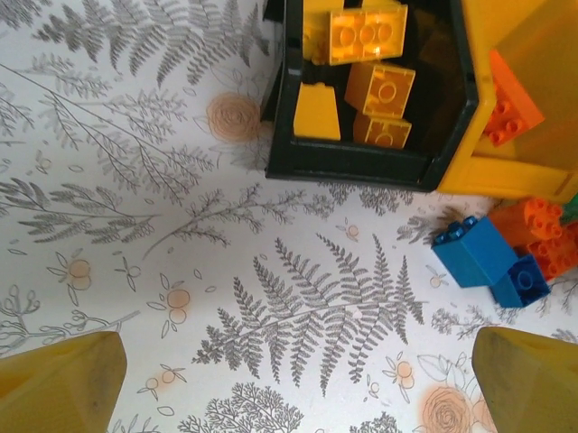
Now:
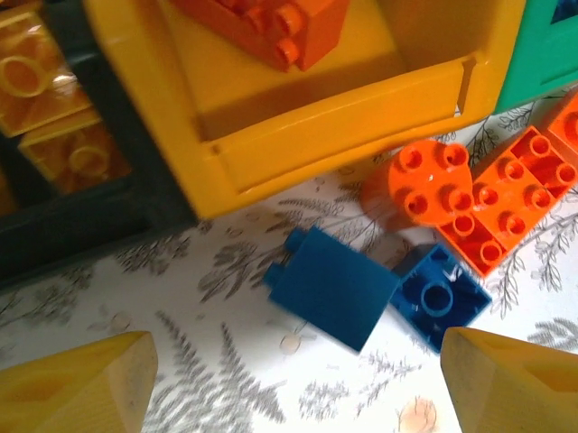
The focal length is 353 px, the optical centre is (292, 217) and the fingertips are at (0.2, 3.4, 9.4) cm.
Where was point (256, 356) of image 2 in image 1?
[416, 281]
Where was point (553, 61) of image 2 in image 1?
out of view
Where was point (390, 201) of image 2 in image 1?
[519, 220]
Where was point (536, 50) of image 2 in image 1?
out of view
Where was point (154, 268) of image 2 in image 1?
[378, 211]
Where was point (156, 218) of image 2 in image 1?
[426, 179]
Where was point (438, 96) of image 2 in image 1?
[549, 182]
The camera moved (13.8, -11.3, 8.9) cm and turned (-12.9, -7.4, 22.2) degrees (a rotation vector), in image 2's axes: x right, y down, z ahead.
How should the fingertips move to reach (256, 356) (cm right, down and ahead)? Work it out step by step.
Same point in image 1: (416, 281)
Lens distortion: small
Without the rotation = (416, 281) rotated by (12.9, 7.4, -22.2) degrees = (470, 140)
Shift in y = 140 − 356 = -216 px
Pixels from centre = 140 − 217 = -77 px
Depth = (focal length × move down − pixels from centre × move ahead) ÷ shift = (353 × (-11.3) − (-77) × 8.9) ÷ (-216) = (-3988.9 − (-685.3)) ÷ (-216) = -3303.6 ÷ (-216) = 15.3 cm
Right of the camera = (x − centre x) × depth ÷ focal length = (256 − 292) × 15.3 ÷ 353 = -1.6 cm
Down from the camera = (y − centre y) × depth ÷ focal length = (356 − 217) × 15.3 ÷ 353 = 6.0 cm
From the fingertips = (right, down, depth) − fingertips = (-1.6, 6.0, 15.3) − (0.2, 3.4, 9.4) = (-1.8, 2.6, 5.9) cm
Between the fingers? no
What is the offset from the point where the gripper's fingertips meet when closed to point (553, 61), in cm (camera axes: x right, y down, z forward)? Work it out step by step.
Same point in image 1: out of view, so can't triangulate
Depth by eye ≈ 12.8 cm
Right of the camera = (x − centre x) × depth ÷ focal length = (553 − 292) × 12.8 ÷ 353 = 9.5 cm
Down from the camera = (y − centre y) × depth ÷ focal length = (61 − 217) × 12.8 ÷ 353 = -5.7 cm
From the fingertips = (right, down, depth) − fingertips = (9.5, -5.7, 12.8) − (0.2, 3.4, 9.4) = (9.3, -9.1, 3.4) cm
Between the fingers? no
